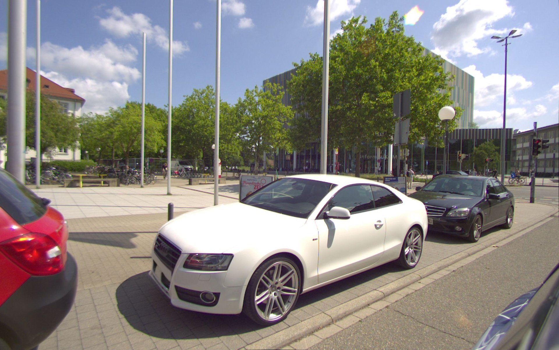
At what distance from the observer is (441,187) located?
28.3ft

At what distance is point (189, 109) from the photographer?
38.0 m

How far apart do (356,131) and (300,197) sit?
14.0 meters

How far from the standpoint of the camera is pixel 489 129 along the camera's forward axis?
62546 millimetres

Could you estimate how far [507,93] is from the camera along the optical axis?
28502mm

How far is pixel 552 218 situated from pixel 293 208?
10563 mm

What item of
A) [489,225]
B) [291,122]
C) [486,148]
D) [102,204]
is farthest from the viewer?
[486,148]

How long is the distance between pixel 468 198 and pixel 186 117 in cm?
4170

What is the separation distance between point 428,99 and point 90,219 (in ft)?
60.6

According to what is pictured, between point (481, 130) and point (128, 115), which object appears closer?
point (128, 115)

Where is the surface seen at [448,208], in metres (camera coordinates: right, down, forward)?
(3.72, 0.75, 6.22)

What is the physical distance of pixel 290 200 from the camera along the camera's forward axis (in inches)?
198

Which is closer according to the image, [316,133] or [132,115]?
[316,133]

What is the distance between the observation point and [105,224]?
23.6 feet

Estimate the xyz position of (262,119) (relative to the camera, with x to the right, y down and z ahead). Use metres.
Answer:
(-1.31, -4.94, 28.64)

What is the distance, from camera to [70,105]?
1863 inches

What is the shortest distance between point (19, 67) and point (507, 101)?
36462 millimetres

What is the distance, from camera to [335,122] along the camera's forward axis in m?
20.4

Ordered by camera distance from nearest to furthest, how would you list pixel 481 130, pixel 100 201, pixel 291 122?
pixel 100 201, pixel 291 122, pixel 481 130

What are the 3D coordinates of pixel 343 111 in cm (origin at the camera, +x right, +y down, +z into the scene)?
(474, -404, 2038)

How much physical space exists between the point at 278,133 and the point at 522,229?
23229mm

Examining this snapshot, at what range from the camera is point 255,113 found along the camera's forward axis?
30.8m

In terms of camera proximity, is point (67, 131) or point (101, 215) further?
point (67, 131)
